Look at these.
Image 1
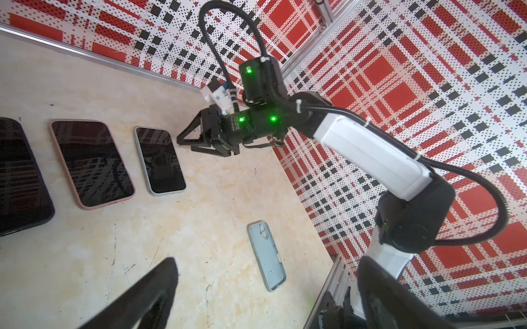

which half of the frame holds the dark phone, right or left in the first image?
left
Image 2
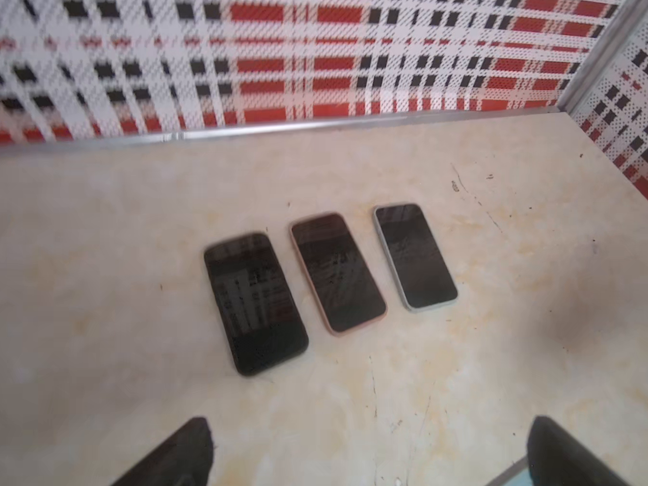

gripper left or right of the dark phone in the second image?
left
